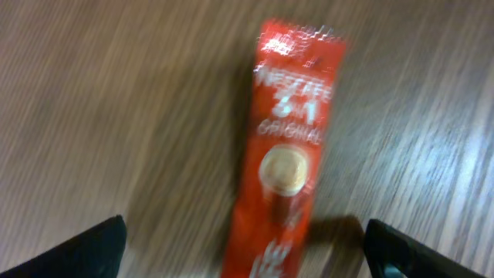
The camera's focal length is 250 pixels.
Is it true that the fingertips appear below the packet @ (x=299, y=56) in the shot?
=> yes
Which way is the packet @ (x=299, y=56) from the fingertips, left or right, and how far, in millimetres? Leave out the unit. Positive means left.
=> -20
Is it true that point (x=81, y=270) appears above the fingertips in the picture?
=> no
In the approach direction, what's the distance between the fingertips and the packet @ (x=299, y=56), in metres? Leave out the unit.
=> 0.024
